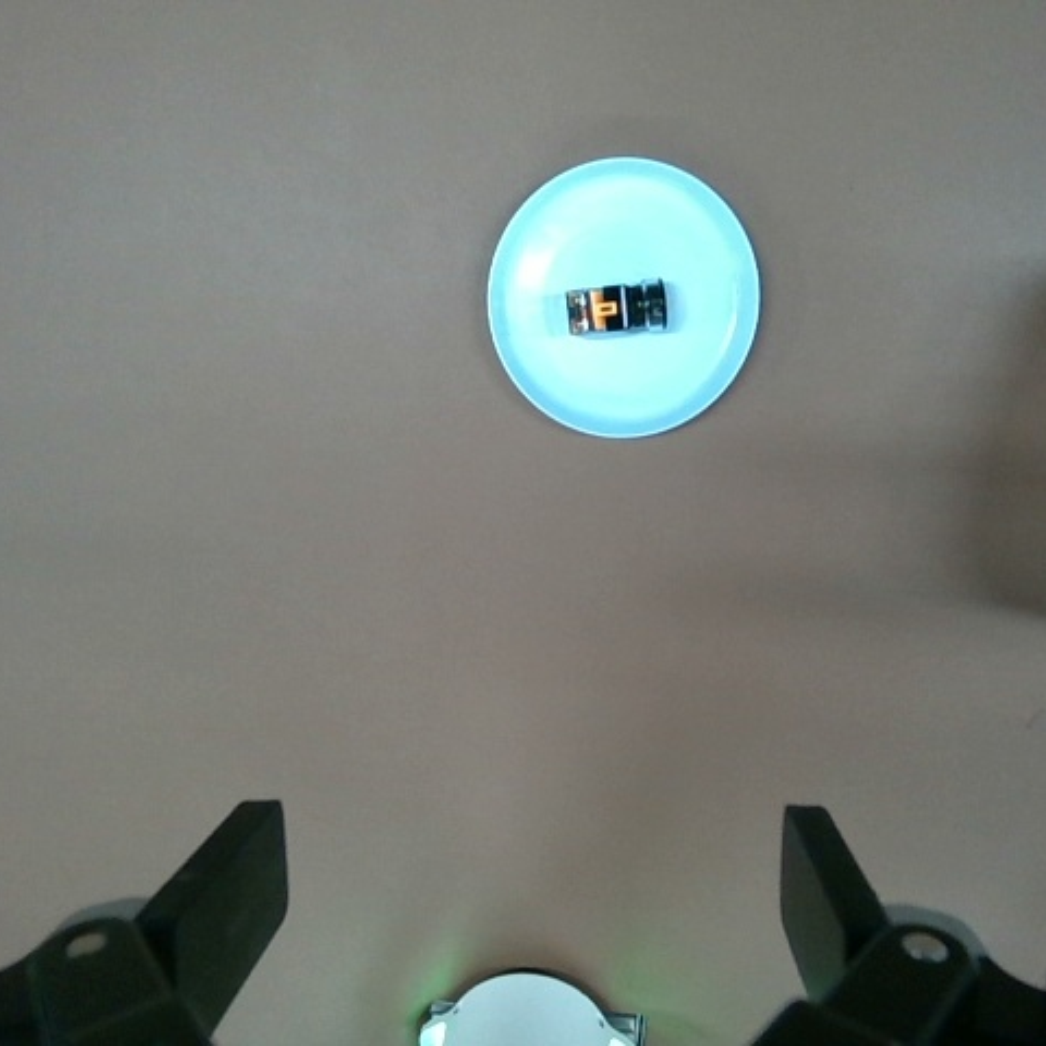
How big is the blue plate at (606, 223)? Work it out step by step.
Real span ≈ 18.5 cm
Edges: (624, 160), (624, 436)
Span in the image = 436 − 160 = 276 px
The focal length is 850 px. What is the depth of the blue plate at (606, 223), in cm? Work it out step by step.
Distance from the camera = focal length × real span / span in the image = 850 × 18.5 / 276 = 57.0 cm
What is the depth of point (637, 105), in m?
0.56
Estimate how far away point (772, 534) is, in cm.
62.8
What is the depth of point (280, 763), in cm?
68.9
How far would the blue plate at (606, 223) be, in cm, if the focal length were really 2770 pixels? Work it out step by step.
Distance from the camera = focal length × real span / span in the image = 2770 × 18.5 / 276 = 185.7 cm
